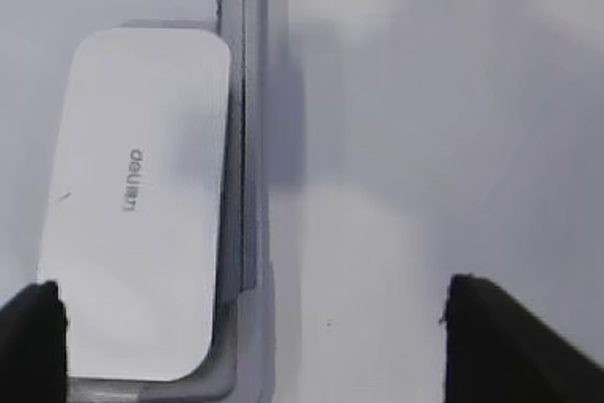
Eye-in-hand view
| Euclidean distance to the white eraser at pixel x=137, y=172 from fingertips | 0.16 metres |
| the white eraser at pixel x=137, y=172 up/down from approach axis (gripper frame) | down by 0.04 metres |
